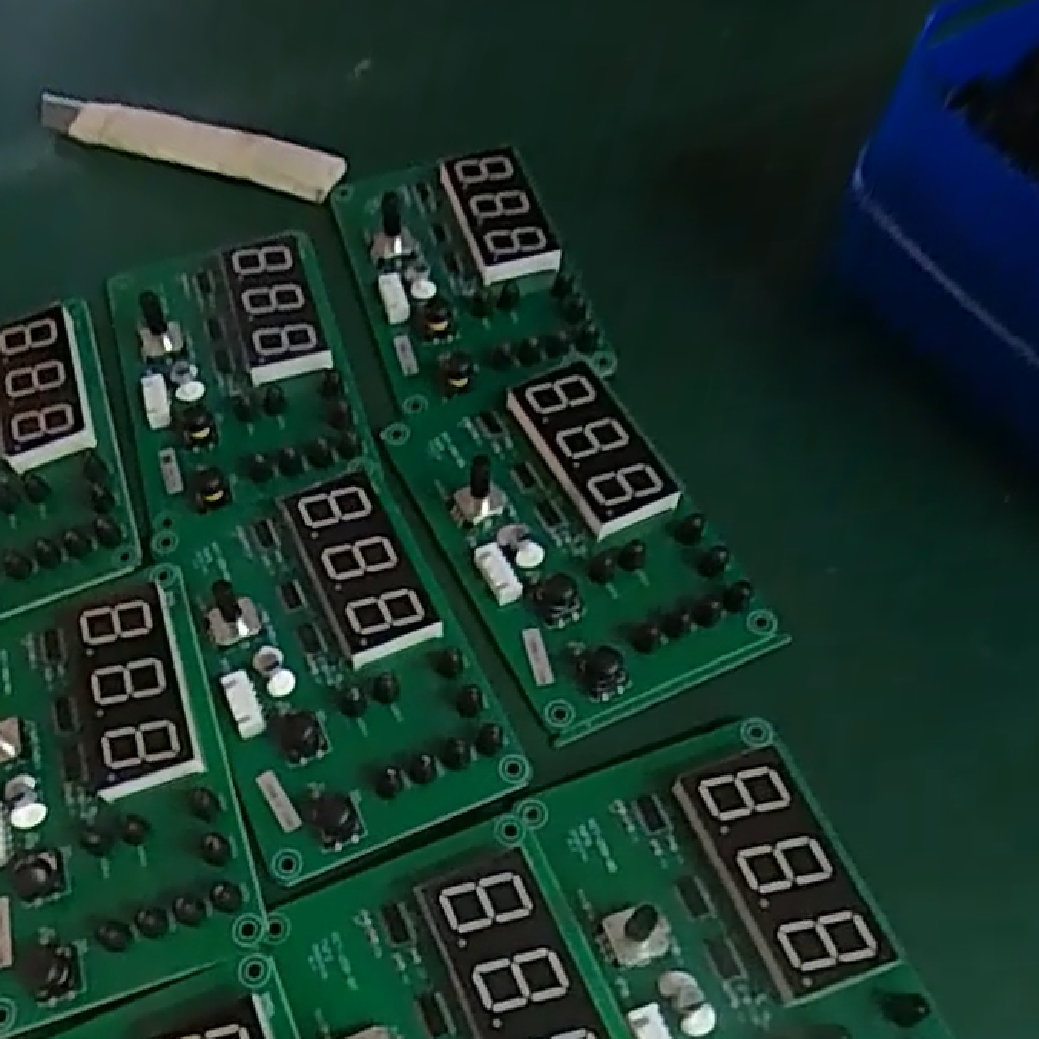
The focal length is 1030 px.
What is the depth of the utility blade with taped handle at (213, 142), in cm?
41.7
